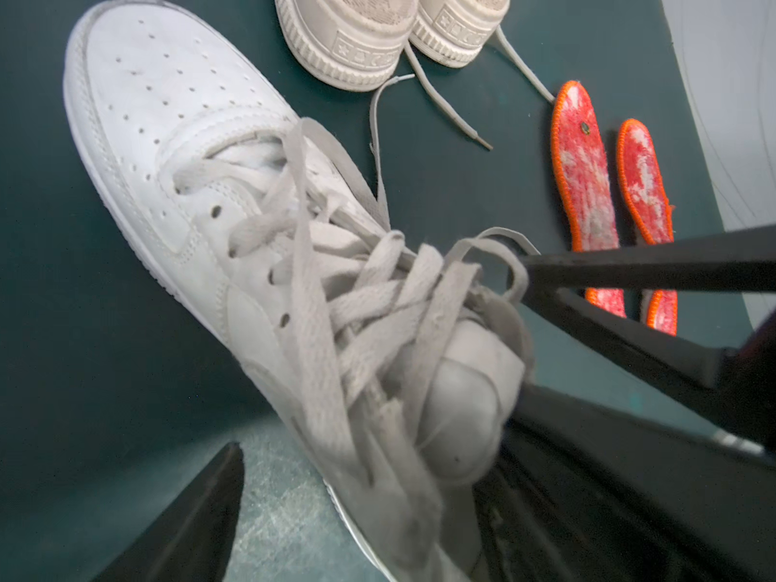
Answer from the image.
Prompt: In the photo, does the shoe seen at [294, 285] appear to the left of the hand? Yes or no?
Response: yes

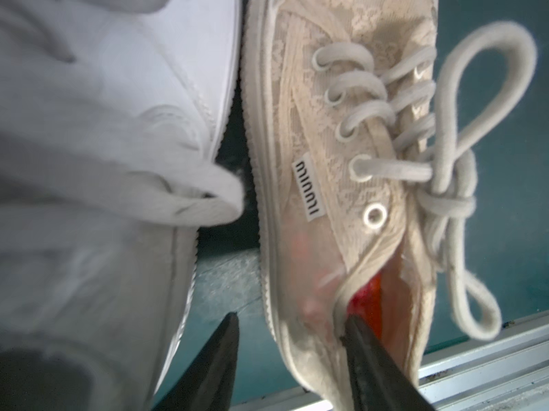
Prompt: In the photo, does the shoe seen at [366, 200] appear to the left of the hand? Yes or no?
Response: no

